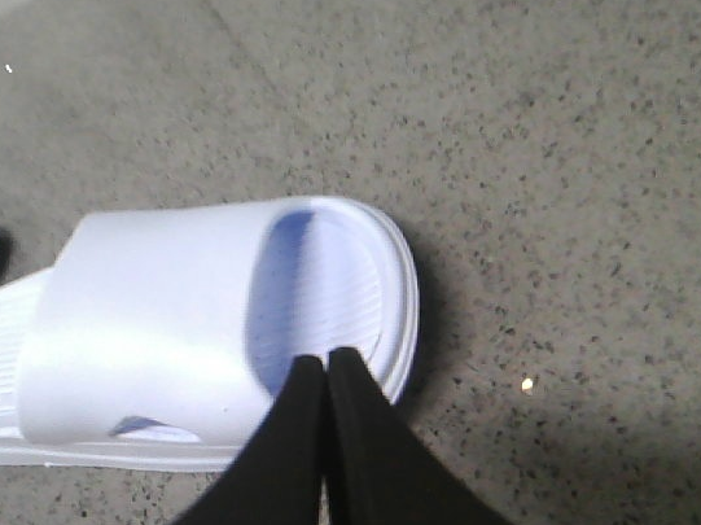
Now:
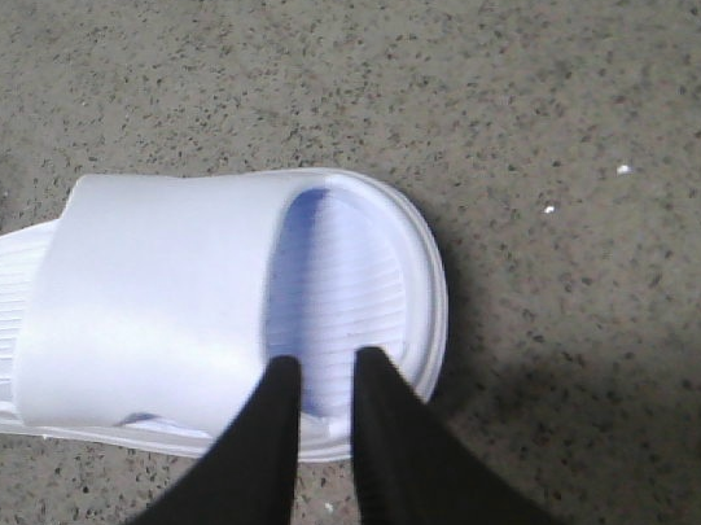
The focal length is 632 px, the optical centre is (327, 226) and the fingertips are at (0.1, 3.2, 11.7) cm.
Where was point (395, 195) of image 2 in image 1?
[374, 211]
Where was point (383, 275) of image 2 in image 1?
[362, 281]
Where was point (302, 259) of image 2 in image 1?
[291, 278]
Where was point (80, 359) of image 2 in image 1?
[78, 371]
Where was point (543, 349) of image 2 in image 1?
[514, 340]
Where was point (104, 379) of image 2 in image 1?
[99, 387]
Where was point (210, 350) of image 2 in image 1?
[198, 354]
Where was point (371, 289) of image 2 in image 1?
[351, 296]
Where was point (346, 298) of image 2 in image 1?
[328, 307]
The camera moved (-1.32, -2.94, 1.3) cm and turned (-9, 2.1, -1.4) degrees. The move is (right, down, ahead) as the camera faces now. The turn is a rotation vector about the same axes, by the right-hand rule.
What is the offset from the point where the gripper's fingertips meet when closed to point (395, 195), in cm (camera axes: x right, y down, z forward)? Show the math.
Match in image 1: (374, 211)
Lens distortion: small
Corrected for the turn = (374, 211) rotated by (9, -2.1, 1.4) degrees = (353, 111)
Parallax in y = 111 - 195 = -84 px
Pixels from centre = 111 - 226 = -115 px
Depth = (focal length × move down - pixels from centre × move ahead) / parallax = (632 × (-2.94) - (-115) × 1.3) / (-84) = (-1858.08 - (-149.5)) / (-84) = -1708.58 / (-84) = 20.3 cm
Right of the camera = (x - centre x) × depth / focal length = (395 - 327) × 20.3 / 632 = 2.2 cm
Down from the camera = (y - centre y) × depth / focal length = (195 - 226) × 20.3 / 632 = -1.0 cm
From the fingertips = (right, down, depth) - fingertips = (2.2, -1.0, 20.3) - (0.1, 3.2, 11.7) = (2.1, -4.2, 8.6) cm
Between the fingers? no
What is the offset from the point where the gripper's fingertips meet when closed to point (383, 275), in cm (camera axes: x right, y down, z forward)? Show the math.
Match in image 1: (362, 281)
Lens distortion: small
Corrected for the turn = (362, 281) rotated by (9, -2.1, 1.4) degrees = (339, 182)
Parallax in y = 182 - 275 = -93 px
Pixels from centre = 182 - 226 = -44 px
Depth = (focal length × move down - pixels from centre × move ahead) / parallax = (632 × (-2.94) - (-44) × 1.3) / (-93) = (-1858.08 - (-57.2)) / (-93) = -1800.88 / (-93) = 19.4 cm
Right of the camera = (x - centre x) × depth / focal length = (383 - 327) × 19.4 / 632 = 1.7 cm
Down from the camera = (y - centre y) × depth / focal length = (275 - 226) × 19.4 / 632 = 1.5 cm
From the fingertips = (right, down, depth) - fingertips = (1.7, 1.5, 19.4) - (0.1, 3.2, 11.7) = (1.6, -1.7, 7.7) cm
Between the fingers? no
